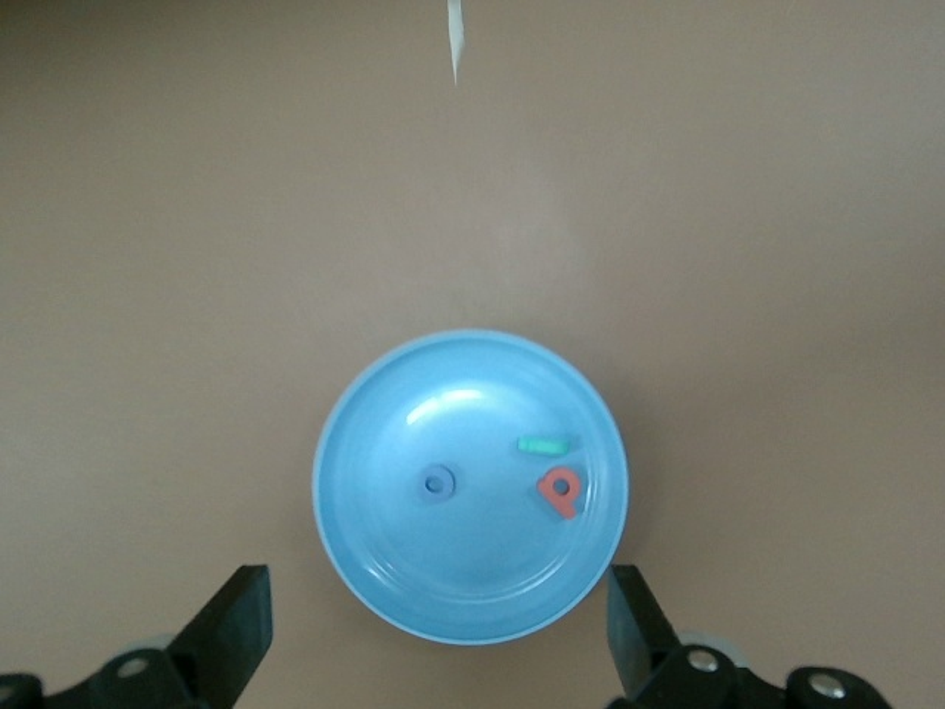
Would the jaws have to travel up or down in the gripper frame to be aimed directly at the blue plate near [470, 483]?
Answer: down
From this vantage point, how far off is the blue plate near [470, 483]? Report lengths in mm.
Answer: around 380 mm
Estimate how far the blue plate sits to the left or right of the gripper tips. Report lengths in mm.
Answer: right 5 mm
